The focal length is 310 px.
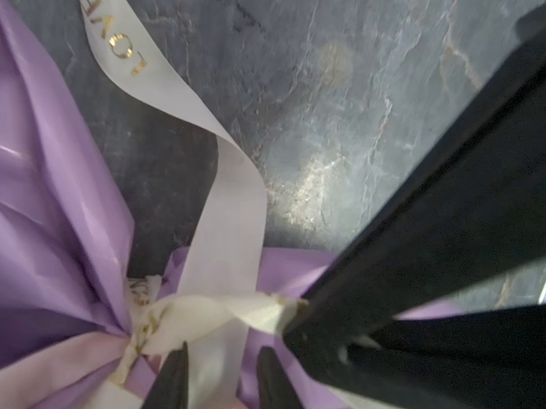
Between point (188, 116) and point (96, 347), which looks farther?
point (188, 116)

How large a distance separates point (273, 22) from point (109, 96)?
0.285 feet

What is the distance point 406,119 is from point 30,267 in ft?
0.621

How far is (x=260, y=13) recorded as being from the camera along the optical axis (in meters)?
0.150

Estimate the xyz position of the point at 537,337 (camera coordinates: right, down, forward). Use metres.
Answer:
(0.052, 0.025, 0.074)

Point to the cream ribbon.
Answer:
(228, 207)

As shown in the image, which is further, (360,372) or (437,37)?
(437,37)

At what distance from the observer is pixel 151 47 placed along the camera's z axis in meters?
0.132

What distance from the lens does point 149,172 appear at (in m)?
0.138

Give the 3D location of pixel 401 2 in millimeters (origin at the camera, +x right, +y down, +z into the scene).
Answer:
(67, -102, 178)

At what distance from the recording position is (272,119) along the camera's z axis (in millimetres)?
158

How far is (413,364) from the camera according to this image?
0.239 feet

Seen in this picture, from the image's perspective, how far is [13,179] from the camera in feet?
0.263

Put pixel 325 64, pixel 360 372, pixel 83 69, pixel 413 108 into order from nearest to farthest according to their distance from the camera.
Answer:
pixel 360 372 < pixel 83 69 < pixel 325 64 < pixel 413 108

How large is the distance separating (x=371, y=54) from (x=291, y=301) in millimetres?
143

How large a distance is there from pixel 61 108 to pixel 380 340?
0.322ft

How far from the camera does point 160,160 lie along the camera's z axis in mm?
139

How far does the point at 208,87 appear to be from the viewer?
0.144 meters
